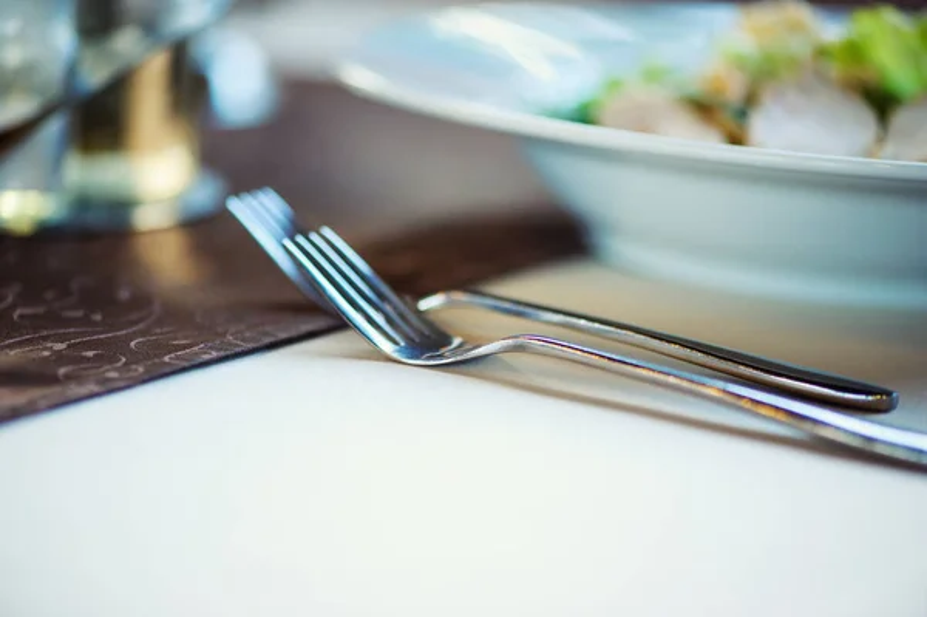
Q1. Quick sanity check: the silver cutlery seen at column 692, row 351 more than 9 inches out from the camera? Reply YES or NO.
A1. YES

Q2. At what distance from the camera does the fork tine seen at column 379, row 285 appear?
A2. Somewhere near 16.8 inches.

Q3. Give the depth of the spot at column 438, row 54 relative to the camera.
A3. Estimated at 23.5 inches.

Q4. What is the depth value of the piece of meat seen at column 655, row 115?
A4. The depth is 19.6 inches.

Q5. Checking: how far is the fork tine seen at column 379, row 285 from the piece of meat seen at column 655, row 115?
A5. Roughly 4.7 inches.

